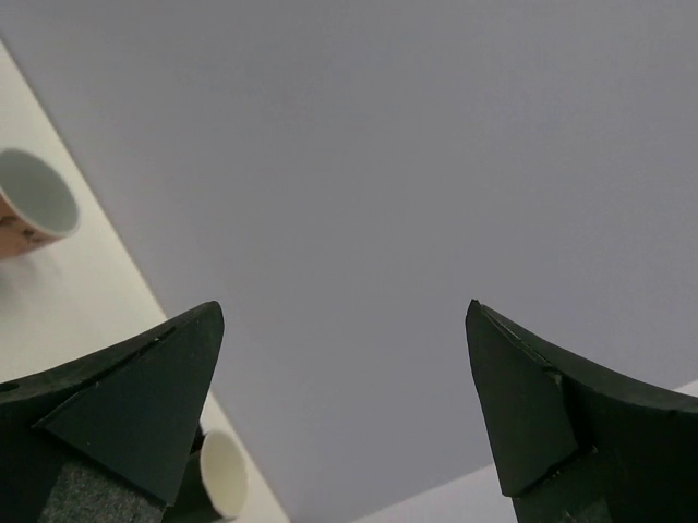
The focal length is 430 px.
Q1. For alignment with the cup at pixel (45, 204), would you move the gripper left or right?
A1. left

Q2. How far away from the viewer does the cup at pixel (45, 204) sit, in centimetres?
A2. 38.4 cm

